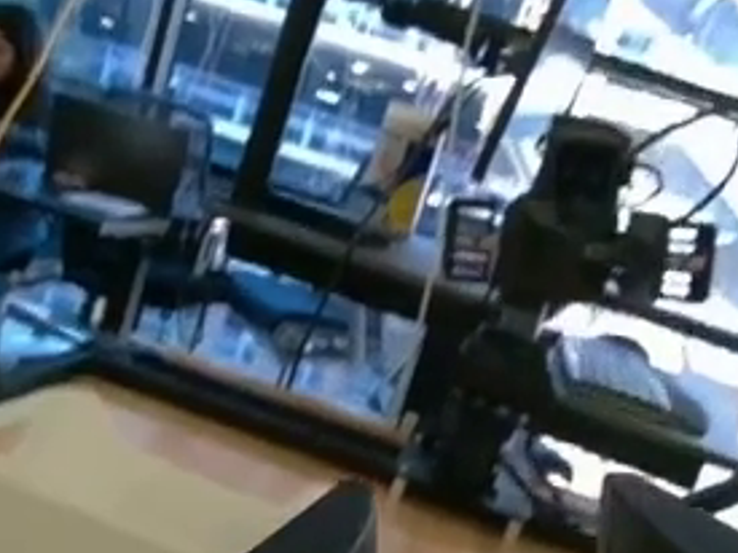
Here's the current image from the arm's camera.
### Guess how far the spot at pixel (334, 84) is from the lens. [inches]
Maybe 131.4 inches.

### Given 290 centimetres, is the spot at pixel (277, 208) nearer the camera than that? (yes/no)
yes

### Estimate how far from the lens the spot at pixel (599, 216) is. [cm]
That's 60.3 centimetres.

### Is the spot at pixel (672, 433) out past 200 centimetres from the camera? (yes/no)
no

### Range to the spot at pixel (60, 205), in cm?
About 204.1 centimetres.

